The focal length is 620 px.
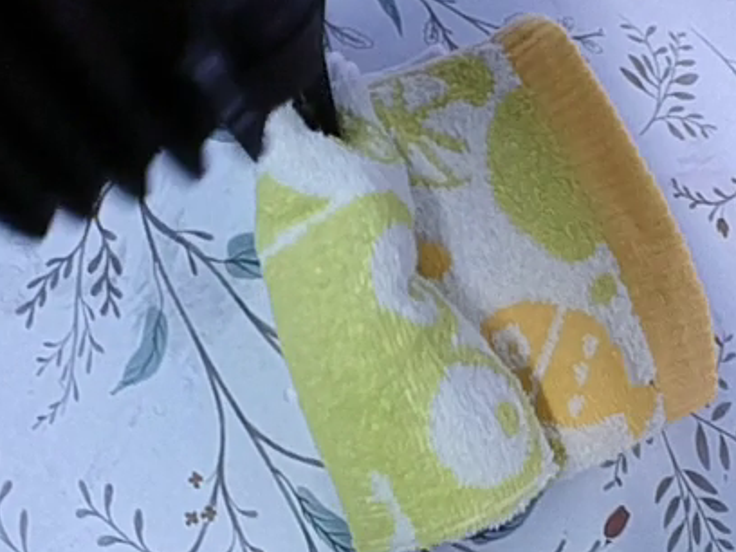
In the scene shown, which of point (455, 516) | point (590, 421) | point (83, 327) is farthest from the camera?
point (83, 327)

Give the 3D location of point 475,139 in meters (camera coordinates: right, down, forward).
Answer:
(0.029, -0.037, 0.161)

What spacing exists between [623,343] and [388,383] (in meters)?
0.06

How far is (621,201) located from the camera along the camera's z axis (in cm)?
14.8

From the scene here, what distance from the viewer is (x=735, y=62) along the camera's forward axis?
20.0cm

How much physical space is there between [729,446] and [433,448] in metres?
0.10

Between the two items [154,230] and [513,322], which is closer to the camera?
[513,322]

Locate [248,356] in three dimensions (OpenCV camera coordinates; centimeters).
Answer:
(-3.2, 2.2, 16.3)

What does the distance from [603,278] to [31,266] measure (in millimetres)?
164

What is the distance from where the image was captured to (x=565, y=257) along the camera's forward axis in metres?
0.15

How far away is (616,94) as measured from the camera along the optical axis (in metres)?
0.19

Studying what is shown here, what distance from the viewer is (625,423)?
13.5cm

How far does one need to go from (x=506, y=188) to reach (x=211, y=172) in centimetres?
8.6

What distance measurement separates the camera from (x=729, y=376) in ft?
0.54

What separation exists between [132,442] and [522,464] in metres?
0.10

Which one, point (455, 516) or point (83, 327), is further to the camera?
point (83, 327)

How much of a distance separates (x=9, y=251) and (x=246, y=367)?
0.09 metres

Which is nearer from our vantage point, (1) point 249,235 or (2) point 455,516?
(2) point 455,516

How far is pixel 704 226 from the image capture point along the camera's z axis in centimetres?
17.8

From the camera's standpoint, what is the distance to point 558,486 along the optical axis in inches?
6.04

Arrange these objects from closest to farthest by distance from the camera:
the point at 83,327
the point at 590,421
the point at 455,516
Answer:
the point at 455,516, the point at 590,421, the point at 83,327

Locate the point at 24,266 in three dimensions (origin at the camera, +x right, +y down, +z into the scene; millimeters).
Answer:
(-106, -4, 170)

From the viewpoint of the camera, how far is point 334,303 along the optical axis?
0.417ft
